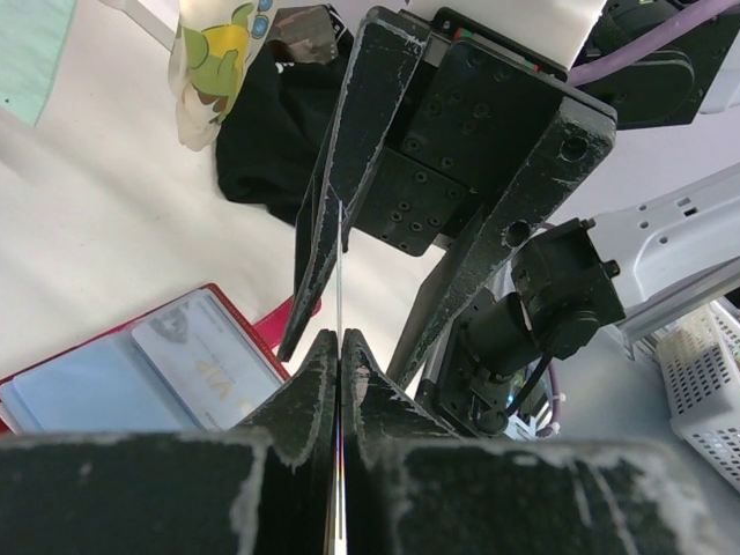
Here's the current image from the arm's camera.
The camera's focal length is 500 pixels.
The surface at 282,295 and the surface at 1,23 are twenty-three centimetres apart.
Relative to the camera, the surface at 475,338 sits at a depth of forty-six centimetres.
Between the surface at 1,23 and the surface at 140,116, the lens is nearest to the surface at 1,23.
The distance between the camera and the surface at 282,295 comes out to thirty-eight centimetres.
From the look of it, the surface at 429,346 is eighteen centimetres from the camera.
The photo places the surface at 174,245 at a depth of thirty-four centimetres.
